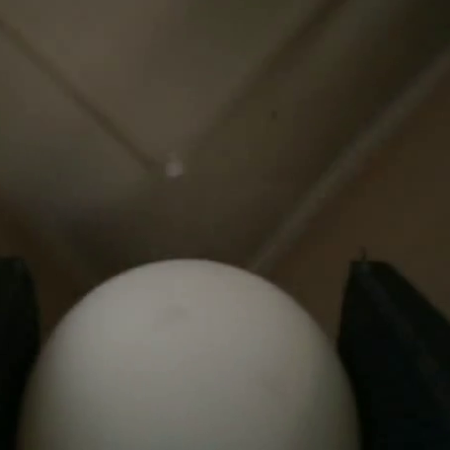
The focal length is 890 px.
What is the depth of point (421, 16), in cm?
23.0
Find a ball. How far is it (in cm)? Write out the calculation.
Position in the image: (187, 362)
Edge pixels: (39, 355), (336, 355)
Span in the image = 336 − 39 = 297 px
Real span ≈ 3.4 cm
Distance from the camera = focal length × real span ÷ span in the image = 890 × 3.4 ÷ 297 = 10.2 cm
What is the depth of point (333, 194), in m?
0.229
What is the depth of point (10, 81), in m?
0.241
